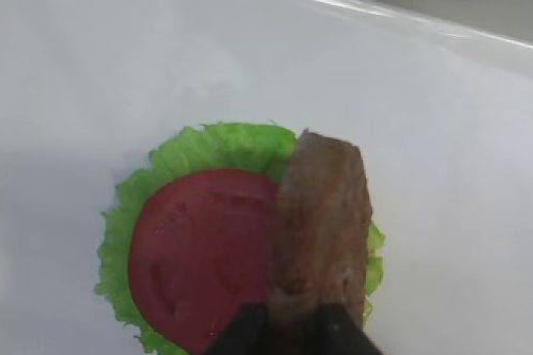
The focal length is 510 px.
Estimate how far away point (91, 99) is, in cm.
23.5
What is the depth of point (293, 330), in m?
0.114
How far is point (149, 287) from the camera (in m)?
0.225
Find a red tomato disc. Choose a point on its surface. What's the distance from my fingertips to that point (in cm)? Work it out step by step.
Where the fingertips would meet: pixel (292, 343), depth: about 12.2 cm
Red tomato disc: pixel (199, 250), depth: about 21.8 cm
Ahead = object depth - fingertip depth = 21.8 - 12.2 = 9.6 cm
Right of the fingertips: about -4.0 cm
Down from the fingertips: about -2.0 cm
Distance = sqrt(ahead^2 + right^2 + down^2) = sqrt(9.6^2 + (-4.0)^2 + (-2.0)^2) = 10.6 cm
